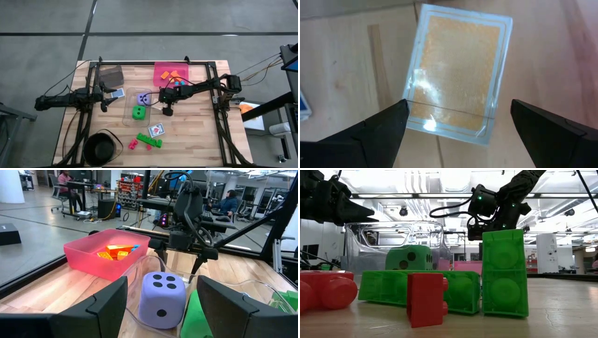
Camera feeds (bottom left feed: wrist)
* **the purple die @ (162, 299) forward distance from tips along the gripper's pointing direction:** 12.3 cm.
* **gripper line to the purple die @ (162, 299), vertical (wrist cam):** Down by 10.5 cm.
